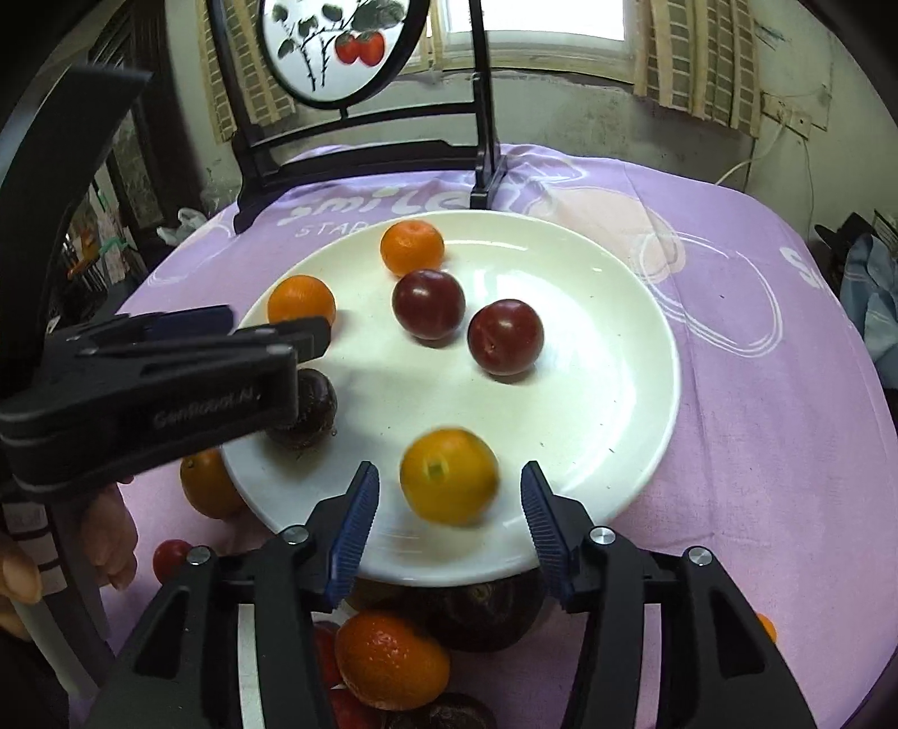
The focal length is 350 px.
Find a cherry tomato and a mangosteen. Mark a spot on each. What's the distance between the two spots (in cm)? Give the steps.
Cherry tomato: pixel (428, 299), depth ≈ 18.1 cm
Mangosteen: pixel (316, 396), depth ≈ 15.8 cm
Difference across the image ≈ 7.3 cm
Depth difference = 18.1 - 15.8 = 2.3 cm
Total distance = √(difference across the image² + depth difference²) = √(7.3² + 2.3²) = 7.7 cm
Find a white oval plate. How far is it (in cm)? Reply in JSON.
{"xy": [594, 414], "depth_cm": 16.2}
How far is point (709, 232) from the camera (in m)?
0.255
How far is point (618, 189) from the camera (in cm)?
30.4
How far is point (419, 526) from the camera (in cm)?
13.8
